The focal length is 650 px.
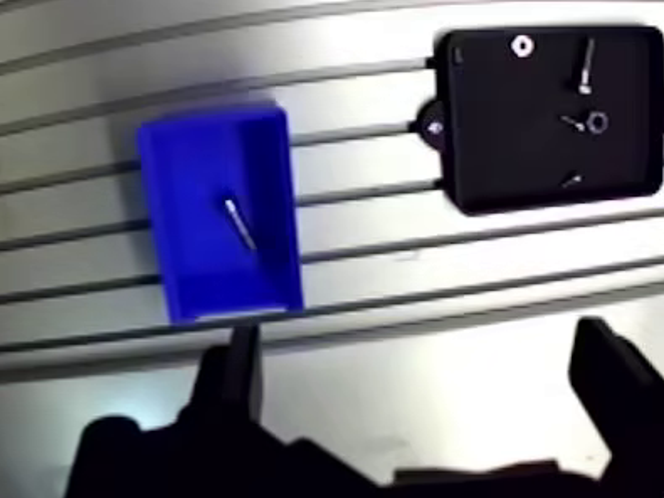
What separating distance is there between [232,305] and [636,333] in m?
0.393

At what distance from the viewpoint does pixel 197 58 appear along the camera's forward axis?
18.60 inches

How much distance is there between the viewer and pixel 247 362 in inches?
5.68

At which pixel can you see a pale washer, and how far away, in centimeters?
[523, 44], 48.5 centimeters

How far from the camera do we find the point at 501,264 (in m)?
0.558

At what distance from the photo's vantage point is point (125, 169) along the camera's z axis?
0.506 meters

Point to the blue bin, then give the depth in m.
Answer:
(205,285), 0.525 m

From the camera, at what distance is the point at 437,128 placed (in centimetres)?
50.1

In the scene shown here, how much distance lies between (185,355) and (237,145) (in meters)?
0.197

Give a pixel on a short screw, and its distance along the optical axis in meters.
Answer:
[587,63], 0.485 meters

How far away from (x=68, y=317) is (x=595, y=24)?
1.717 ft

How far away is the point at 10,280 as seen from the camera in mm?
523

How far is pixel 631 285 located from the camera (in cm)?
58.1

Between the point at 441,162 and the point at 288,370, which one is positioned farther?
the point at 288,370

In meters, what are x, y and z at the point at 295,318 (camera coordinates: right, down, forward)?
(-0.032, 0.061, 0.562)

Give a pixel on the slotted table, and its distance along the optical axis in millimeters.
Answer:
[17,175], 490 millimeters

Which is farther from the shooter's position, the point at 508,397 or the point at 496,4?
the point at 508,397

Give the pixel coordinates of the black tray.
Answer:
(496, 132)

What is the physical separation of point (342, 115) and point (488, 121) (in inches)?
4.68

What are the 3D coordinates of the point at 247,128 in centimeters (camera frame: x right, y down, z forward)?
(-6.5, -9.3, 49.2)

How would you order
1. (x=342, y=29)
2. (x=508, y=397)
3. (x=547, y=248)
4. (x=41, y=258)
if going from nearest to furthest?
(x=342, y=29) → (x=41, y=258) → (x=547, y=248) → (x=508, y=397)

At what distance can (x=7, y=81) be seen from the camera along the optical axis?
46.1cm
